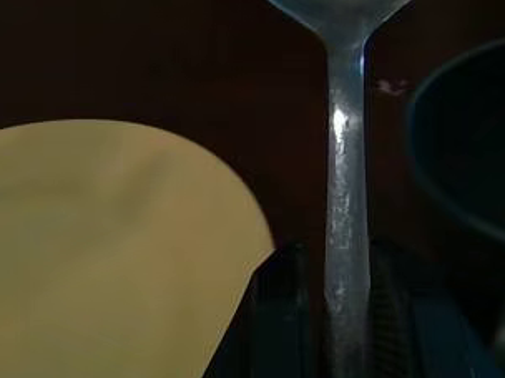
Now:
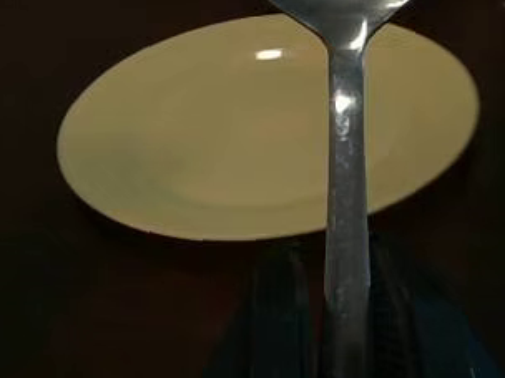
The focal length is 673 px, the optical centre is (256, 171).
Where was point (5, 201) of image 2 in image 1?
out of view
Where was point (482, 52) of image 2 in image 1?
hidden
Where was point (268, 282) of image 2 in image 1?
on the gripper
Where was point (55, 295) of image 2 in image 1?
out of view
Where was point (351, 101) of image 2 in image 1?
moved
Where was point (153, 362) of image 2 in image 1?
out of view
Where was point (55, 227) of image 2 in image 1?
out of view
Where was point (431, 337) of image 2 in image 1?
on the gripper
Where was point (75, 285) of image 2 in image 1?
out of view
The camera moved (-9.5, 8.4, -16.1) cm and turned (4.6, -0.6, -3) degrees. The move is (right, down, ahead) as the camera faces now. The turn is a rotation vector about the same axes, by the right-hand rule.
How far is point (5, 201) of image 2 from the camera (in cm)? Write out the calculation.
Same point in image 1: out of view, so can't triangulate
Depth ≈ 34.8 cm
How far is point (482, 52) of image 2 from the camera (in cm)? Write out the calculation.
Same point in image 1: hidden, so can't triangulate
Depth ≈ 39.1 cm
